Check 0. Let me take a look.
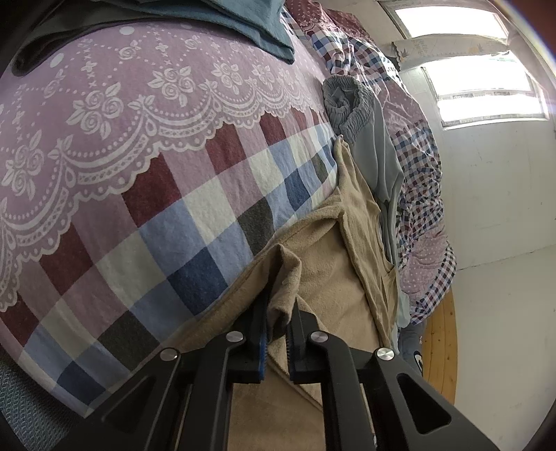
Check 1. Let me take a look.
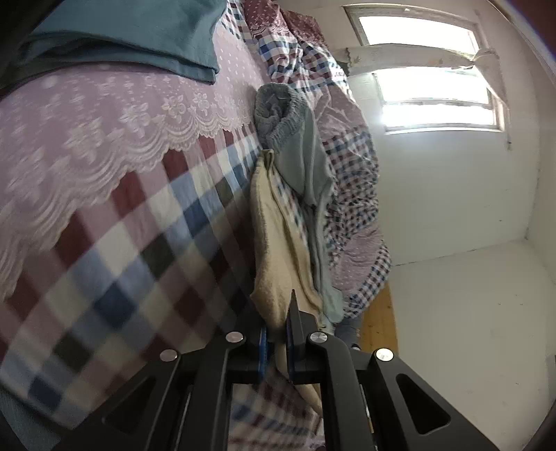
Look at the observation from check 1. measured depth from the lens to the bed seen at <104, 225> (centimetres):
9.4
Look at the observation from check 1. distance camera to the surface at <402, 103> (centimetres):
103.7
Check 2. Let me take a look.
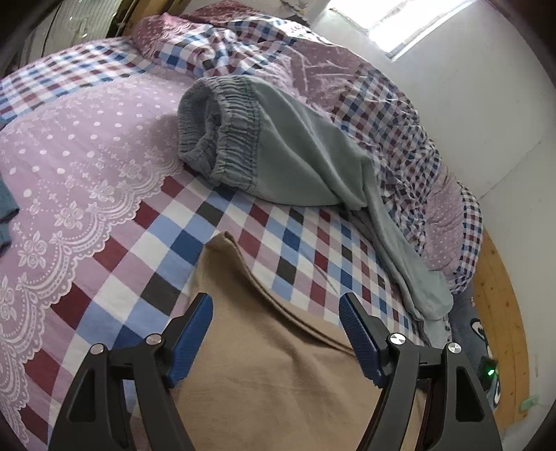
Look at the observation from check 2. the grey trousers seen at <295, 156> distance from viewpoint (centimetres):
25.9
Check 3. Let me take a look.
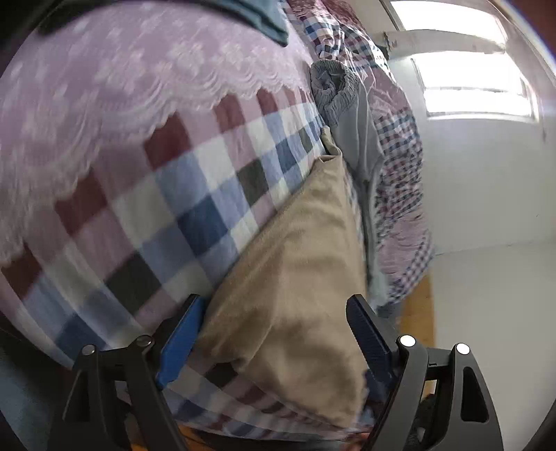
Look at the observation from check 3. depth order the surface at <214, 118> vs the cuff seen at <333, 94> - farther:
cuff seen at <333, 94>
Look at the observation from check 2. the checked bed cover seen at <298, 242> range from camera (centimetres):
26.4
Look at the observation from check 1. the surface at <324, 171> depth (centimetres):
56.2
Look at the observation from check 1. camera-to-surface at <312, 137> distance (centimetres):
45.5
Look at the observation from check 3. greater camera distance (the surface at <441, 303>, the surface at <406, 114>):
surface at <441, 303>
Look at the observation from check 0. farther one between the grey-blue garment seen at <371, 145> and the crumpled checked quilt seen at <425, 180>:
crumpled checked quilt
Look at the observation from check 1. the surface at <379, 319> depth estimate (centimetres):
132.6
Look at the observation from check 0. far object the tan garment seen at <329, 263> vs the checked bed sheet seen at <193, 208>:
tan garment
